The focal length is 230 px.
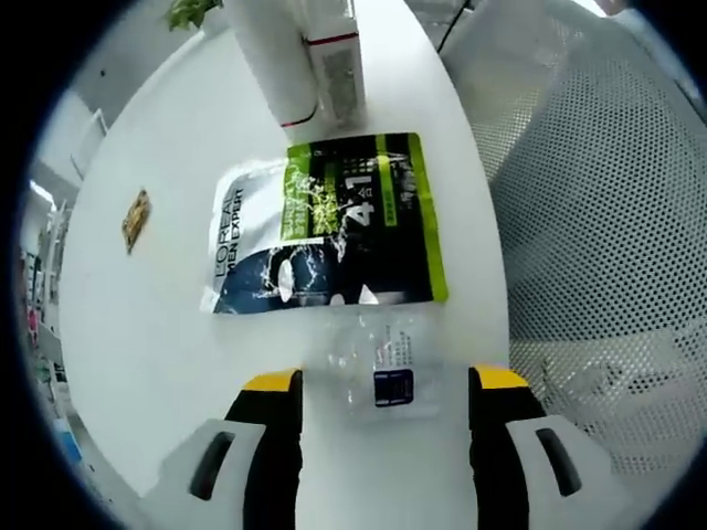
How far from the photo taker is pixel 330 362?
0.400ft

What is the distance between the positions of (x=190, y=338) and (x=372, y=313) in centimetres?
13.7

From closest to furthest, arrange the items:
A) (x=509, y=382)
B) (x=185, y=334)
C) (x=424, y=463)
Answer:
(x=509, y=382), (x=424, y=463), (x=185, y=334)

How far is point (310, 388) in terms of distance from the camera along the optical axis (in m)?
0.12

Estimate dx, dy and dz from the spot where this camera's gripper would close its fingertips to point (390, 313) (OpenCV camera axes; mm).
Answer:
(11, -28, 2)

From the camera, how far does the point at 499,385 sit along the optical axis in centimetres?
7.9

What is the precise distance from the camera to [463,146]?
0.15 metres

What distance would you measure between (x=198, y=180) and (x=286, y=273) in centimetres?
13.6

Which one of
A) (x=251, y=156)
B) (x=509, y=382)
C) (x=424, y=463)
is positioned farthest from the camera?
(x=251, y=156)

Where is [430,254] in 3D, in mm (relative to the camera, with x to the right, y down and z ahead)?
(31, -9, 131)

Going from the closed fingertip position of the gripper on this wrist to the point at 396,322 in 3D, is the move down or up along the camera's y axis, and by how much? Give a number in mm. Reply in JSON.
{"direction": "up", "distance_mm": 22}

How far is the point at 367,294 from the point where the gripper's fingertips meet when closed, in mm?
38

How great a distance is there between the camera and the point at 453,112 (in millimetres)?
154

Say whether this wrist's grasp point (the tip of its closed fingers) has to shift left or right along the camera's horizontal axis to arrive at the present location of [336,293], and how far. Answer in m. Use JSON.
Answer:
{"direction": "left", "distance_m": 0.019}

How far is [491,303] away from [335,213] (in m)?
0.11

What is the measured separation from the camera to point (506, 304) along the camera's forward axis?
125 millimetres

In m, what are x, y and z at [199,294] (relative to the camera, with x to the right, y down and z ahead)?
(-0.126, 0.017, 0.132)

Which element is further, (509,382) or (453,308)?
(453,308)

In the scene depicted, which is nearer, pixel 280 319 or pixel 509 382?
pixel 509 382

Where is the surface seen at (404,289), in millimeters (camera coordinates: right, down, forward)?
(16, 10, 127)

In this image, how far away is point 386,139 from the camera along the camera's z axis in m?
0.14

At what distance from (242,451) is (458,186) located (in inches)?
6.79

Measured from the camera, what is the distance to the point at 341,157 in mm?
143

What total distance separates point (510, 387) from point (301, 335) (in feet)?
0.36

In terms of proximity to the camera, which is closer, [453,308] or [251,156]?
[453,308]

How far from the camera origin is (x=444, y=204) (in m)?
0.14

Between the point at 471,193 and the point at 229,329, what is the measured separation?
181 millimetres
